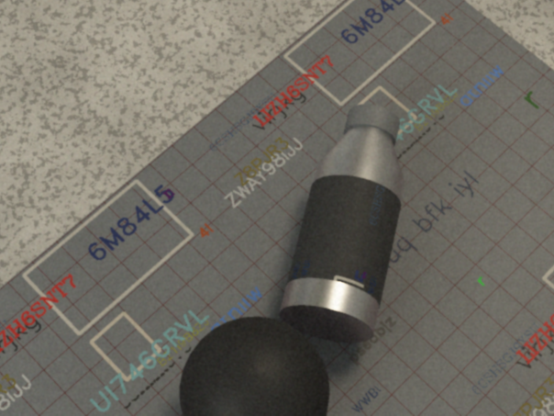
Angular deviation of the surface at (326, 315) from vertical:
0 deg
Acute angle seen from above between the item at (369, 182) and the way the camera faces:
14 deg
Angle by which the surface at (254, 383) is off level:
9 deg
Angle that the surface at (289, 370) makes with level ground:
26 deg
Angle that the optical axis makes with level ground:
65 deg
